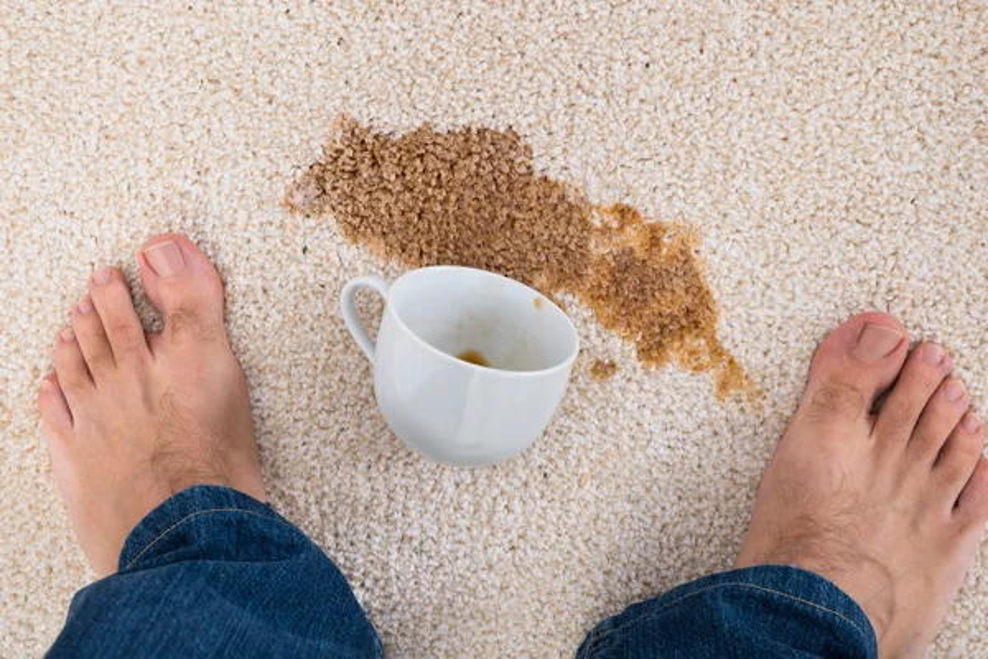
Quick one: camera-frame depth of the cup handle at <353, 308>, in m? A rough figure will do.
0.47
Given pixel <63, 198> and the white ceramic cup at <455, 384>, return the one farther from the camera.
pixel <63, 198>
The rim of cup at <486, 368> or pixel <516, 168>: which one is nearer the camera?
rim of cup at <486, 368>
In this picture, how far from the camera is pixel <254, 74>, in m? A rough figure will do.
0.50
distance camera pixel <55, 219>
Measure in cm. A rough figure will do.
51
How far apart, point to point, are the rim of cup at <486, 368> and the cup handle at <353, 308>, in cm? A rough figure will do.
8
